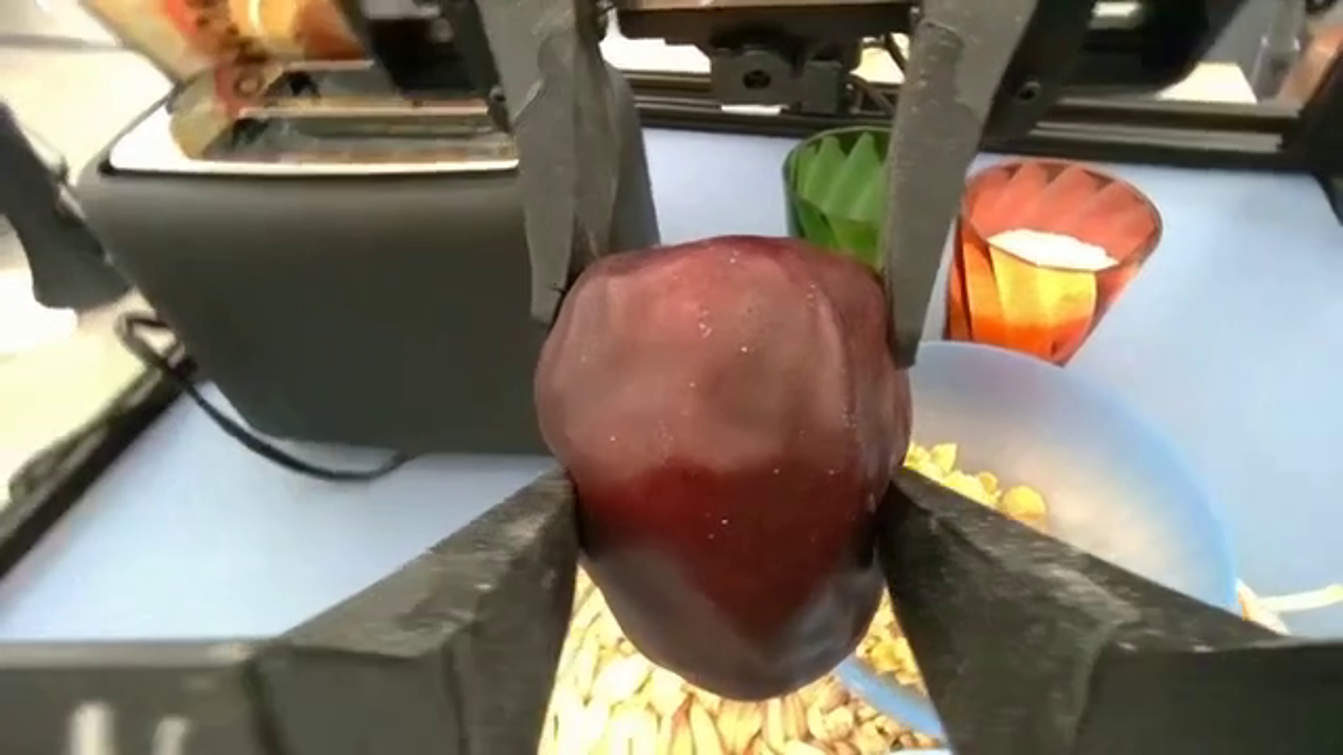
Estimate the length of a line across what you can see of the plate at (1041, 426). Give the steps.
Actual span ~ 6.3 cm
Opposite edges: (1049, 521), (1128, 405)
Span in pixels = sqrt((1128 - 1049)**2 + (521 - 405)**2) = 140 px
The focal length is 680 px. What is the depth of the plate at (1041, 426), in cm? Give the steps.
Depth = focal length * actual span / span in pixels = 680 * 6.3 / 140 = 30.6 cm
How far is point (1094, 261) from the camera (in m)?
0.340
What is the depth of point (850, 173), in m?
0.375
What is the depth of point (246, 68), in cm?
33.7
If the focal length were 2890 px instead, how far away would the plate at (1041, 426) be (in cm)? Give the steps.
Depth = focal length * actual span / span in pixels = 2890 * 6.3 / 140 = 130.1 cm
